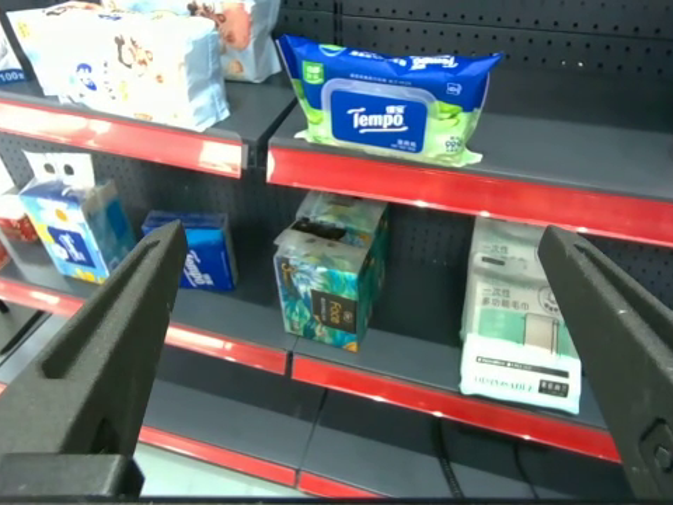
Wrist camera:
Looking at the teal box @ (332, 267) and the blue-green wipes pack @ (390, 91), the camera sits closer to the blue-green wipes pack.
Taking point (310, 55) as the reference, point (316, 232) is farther away by 26 cm.
Given point (304, 125) and point (492, 331), the farther one from the lens is point (492, 331).
In terms of distance to the camera, between point (223, 411) and point (349, 390) the larger belongs to point (223, 411).
